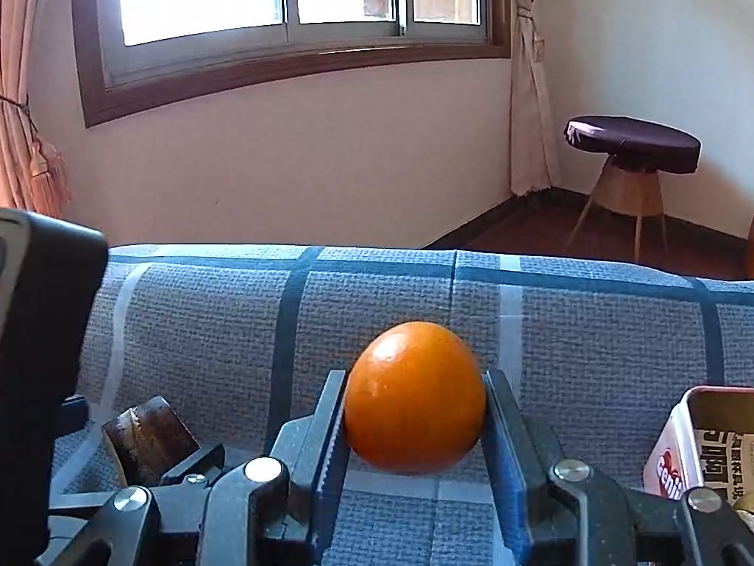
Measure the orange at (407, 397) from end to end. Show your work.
True span ~ 3.2 cm
Opposite edges: (344, 397), (485, 397)
Apparent span = 485 - 344 = 141 px
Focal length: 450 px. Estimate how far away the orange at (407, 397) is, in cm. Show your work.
Distance from the camera = focal length * true span / apparent span = 450 * 3.2 / 141 = 10.2 cm
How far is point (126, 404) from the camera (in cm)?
19.9
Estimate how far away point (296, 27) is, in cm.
114.9
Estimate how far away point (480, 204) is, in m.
2.136
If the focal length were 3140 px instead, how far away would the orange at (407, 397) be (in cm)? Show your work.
Distance from the camera = focal length * true span / apparent span = 3140 * 3.2 / 141 = 71.3 cm
